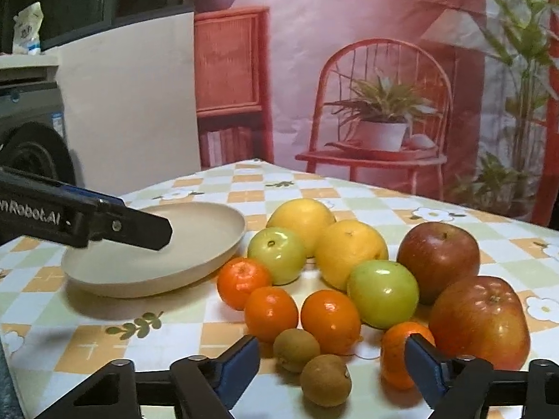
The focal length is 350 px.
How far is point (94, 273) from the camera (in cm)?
28.3
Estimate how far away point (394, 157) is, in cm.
100.1
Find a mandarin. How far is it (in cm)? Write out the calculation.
Location: (395, 353)
Edge pixels: (387, 385), (417, 321)
Apparent span = sqrt((417 - 387)^2 + (385 - 321)^2) = 71 px
Physical span ≈ 3.9 cm
Depth = focal length * physical span / apparent span = 350 * 3.9 / 71 = 19.2 cm
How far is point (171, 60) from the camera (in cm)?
101.5
